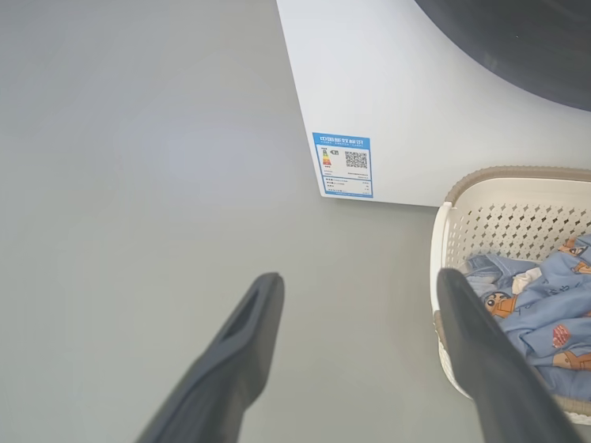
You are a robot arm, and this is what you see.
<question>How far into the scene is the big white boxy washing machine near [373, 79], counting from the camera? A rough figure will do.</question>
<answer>36 cm</answer>
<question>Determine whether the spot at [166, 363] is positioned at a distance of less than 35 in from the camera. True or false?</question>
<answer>true</answer>
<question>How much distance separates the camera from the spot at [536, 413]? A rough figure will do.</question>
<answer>6 cm</answer>
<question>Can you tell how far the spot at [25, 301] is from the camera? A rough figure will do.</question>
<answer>56 cm</answer>
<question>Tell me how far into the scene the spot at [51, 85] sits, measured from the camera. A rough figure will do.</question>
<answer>82 cm</answer>
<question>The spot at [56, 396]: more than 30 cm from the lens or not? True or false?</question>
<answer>true</answer>
